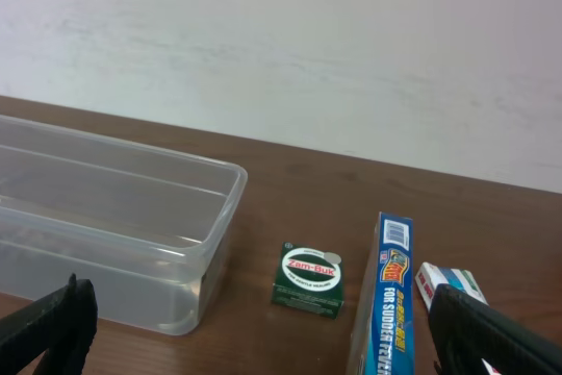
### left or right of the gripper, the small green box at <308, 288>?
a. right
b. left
a. right

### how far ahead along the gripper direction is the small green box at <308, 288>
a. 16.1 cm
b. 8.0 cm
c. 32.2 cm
a. 16.1 cm

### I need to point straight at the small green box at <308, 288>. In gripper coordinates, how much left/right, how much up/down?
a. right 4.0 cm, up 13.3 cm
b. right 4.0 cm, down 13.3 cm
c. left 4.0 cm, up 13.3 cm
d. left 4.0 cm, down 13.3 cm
b. right 4.0 cm, down 13.3 cm

